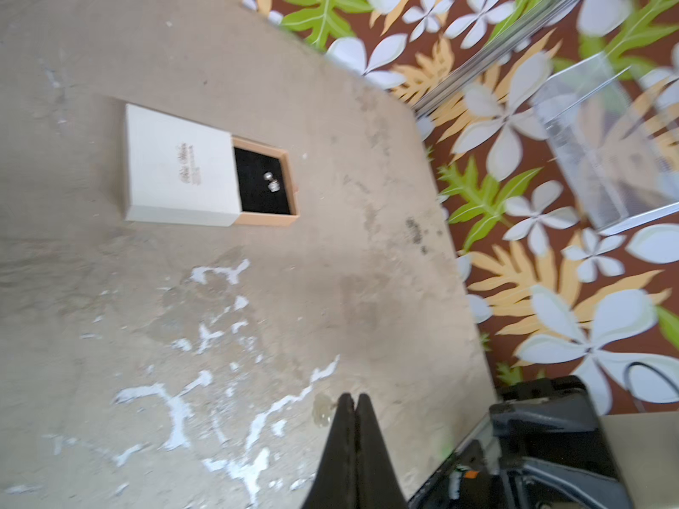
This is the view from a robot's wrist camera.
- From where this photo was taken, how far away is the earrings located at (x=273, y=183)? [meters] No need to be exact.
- 0.36 meters.
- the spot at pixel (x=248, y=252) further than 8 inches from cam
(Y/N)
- Y.
